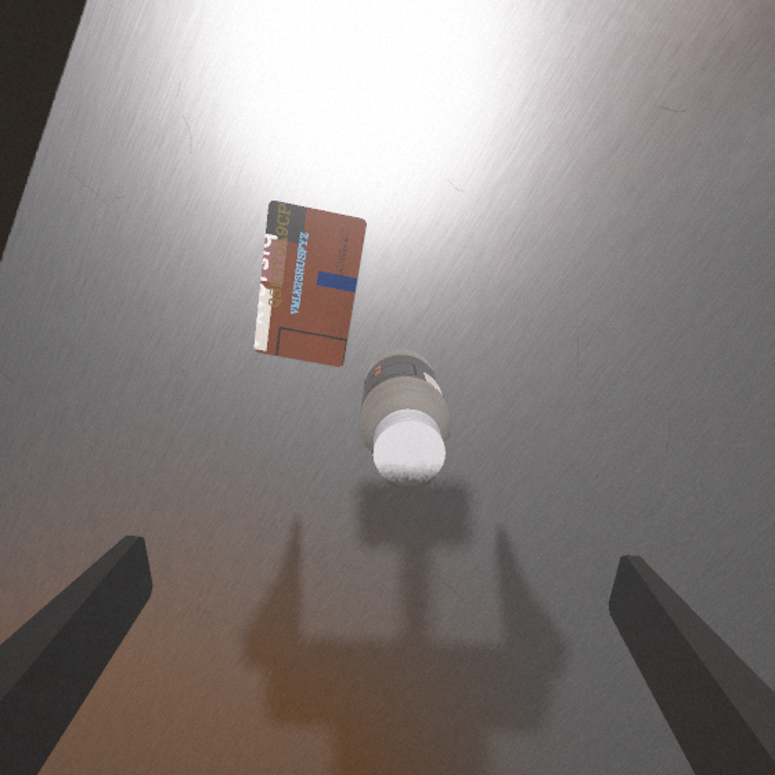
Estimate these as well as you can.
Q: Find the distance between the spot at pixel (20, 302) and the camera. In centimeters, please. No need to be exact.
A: Maybe 26 centimetres.
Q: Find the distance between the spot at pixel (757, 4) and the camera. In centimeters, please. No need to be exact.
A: Maybe 22 centimetres.
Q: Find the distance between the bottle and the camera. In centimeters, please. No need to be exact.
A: Maybe 19 centimetres.
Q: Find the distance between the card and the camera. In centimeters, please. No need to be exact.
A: Maybe 26 centimetres.
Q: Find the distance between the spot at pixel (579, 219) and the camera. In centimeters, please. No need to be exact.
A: Maybe 25 centimetres.
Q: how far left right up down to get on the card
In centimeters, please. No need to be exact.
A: Shift it 5 centimetres to the left and 4 centimetres up.
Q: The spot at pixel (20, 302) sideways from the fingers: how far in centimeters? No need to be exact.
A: It's 21 centimetres to the left.
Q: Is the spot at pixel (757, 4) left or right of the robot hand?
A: From what I can see, right.
